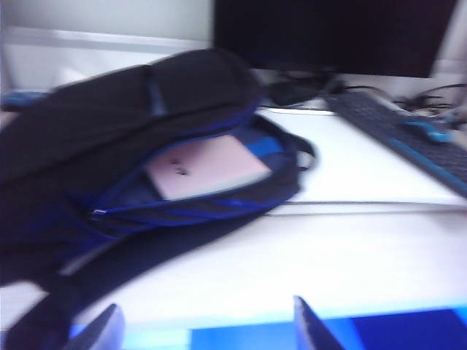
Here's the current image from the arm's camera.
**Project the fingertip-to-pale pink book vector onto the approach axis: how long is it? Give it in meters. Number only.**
0.359

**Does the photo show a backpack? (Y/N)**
Y

